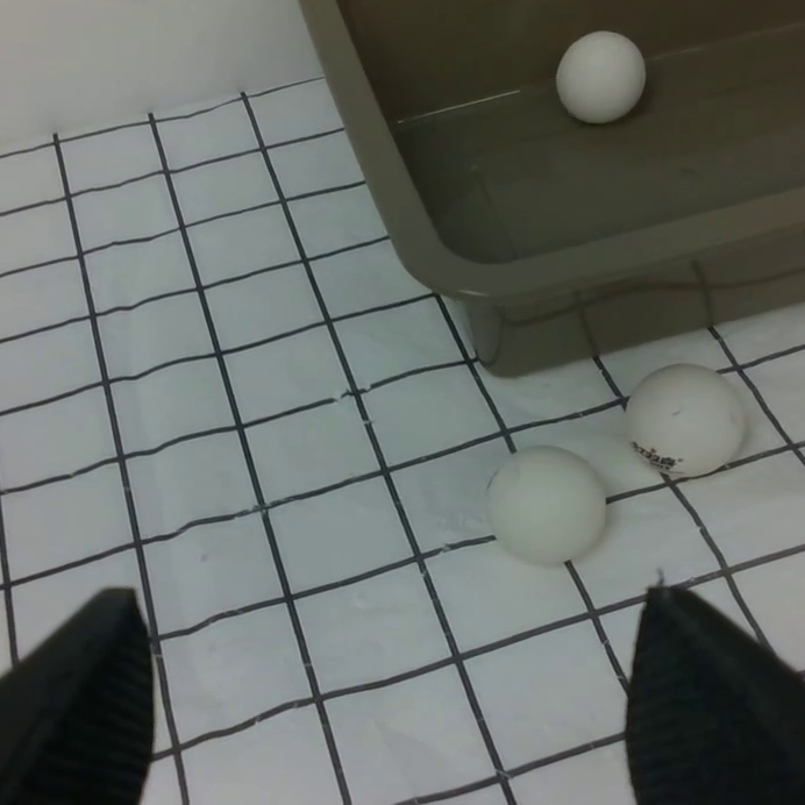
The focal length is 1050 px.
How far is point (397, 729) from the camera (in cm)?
33.7
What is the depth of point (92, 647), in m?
0.100
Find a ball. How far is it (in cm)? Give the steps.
Location: (603, 70)
Edges: (600, 31), (600, 122)
Apparent span = 122 − 31 = 91 px
Actual span ≈ 4.0 cm
Depth = focal length × actual span ÷ apparent span = 1050 × 4.0 ÷ 91 = 46.2 cm
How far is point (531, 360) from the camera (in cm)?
40.5
